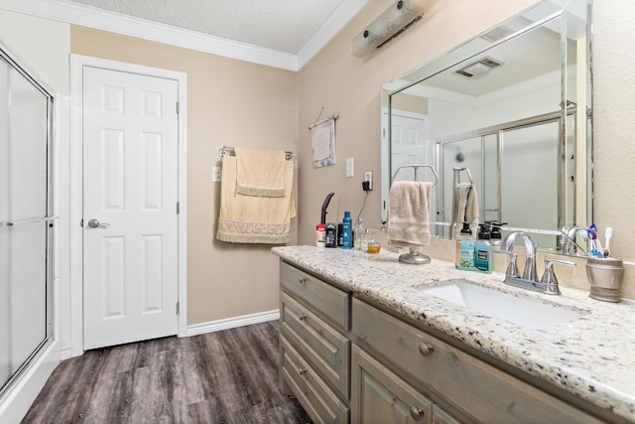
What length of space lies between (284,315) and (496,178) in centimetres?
126

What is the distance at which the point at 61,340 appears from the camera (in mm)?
2178

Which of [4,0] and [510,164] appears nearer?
[510,164]

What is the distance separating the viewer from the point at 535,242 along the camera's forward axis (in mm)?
1159

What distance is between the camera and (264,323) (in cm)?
289

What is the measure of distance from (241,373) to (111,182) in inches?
67.1

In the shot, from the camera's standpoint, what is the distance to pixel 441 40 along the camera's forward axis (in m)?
1.51

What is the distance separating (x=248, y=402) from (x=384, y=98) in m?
1.91

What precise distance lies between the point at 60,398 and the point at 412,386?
2022 millimetres

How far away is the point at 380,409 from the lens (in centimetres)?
99

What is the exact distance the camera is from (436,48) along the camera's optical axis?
1.54 metres

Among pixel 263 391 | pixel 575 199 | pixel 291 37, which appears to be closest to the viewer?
pixel 575 199

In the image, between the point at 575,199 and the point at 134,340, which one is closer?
the point at 575,199

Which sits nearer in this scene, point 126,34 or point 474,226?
point 474,226

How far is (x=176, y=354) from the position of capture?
227 centimetres

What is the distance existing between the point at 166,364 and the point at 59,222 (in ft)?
4.11

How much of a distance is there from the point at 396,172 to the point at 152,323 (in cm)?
223

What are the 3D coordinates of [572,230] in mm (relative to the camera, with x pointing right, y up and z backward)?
(845, -62, -1026)

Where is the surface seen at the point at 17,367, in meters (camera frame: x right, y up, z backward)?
(-1.60, -0.83, -1.66)

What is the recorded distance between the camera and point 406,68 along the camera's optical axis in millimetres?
1711

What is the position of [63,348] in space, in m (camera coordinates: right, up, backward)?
(-1.81, -0.96, -2.20)

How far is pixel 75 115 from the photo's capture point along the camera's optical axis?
2.25m

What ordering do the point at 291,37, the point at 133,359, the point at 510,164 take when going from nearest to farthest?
the point at 510,164
the point at 133,359
the point at 291,37
